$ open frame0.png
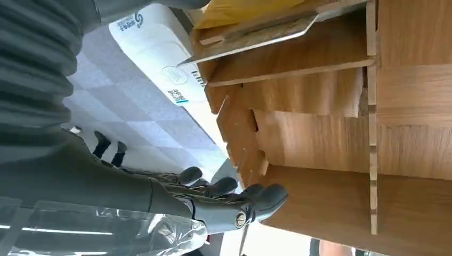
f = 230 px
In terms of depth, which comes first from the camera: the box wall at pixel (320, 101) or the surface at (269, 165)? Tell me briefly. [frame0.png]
That would be the box wall at pixel (320, 101).
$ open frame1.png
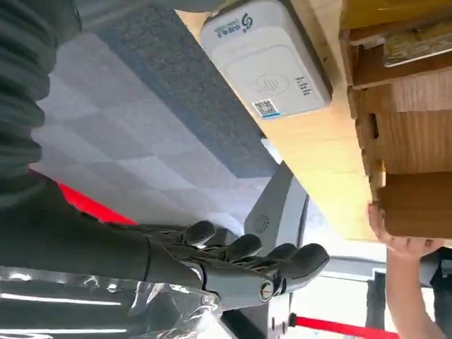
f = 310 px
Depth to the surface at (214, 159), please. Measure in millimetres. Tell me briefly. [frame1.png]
Around 2113 millimetres.
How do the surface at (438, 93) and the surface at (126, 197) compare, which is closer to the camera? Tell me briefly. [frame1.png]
That's the surface at (438, 93).
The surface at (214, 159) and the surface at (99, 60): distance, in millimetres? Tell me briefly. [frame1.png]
Best guess: 913 millimetres.
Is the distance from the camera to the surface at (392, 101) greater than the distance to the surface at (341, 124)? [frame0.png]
No
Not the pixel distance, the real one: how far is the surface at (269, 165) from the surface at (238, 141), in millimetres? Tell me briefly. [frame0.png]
About 59 millimetres.
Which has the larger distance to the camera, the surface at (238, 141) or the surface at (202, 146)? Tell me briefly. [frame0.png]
The surface at (202, 146), by depth.
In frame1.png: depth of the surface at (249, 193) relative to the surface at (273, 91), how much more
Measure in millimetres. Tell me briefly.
by 2110 millimetres
